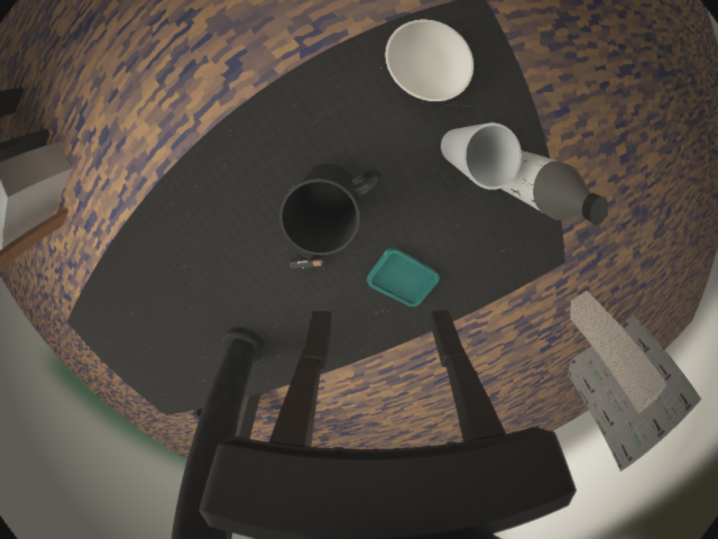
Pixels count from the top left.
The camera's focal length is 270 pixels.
(1) What's the z-distance of the bottle at (x=555, y=190) from the camera in metres?
Solution: I'd estimate 0.225m.
(2) Which is the more faraway one, the surface at (x=232, y=24) or the bowl at (x=429, y=60)?
Solution: The surface at (x=232, y=24), by depth.
(3) How far away from the viewer does the cup at (x=484, y=154) sit in metres?
Solution: 0.316m, roughly.
(4) What's the distance to the surface at (x=257, y=65) from the camera position in metres?
Solution: It's roughly 0.825m from the lens.
(5) What depth would a depth sensor at the camera report for the battery at (x=305, y=263) in metres?
Solution: That's 0.417m.
(6) How far does the tray at (x=403, y=277) lie from the point of view of this shot in metres?
Solution: It's roughly 0.449m from the lens.
(7) What's the distance to the surface at (x=406, y=412) from the camera position in metres?
Solution: Its depth is about 2.035m.
(8) which is deeper the surface at (x=536, y=146) or the surface at (x=77, y=252)
Solution: The surface at (x=77, y=252) is further away.
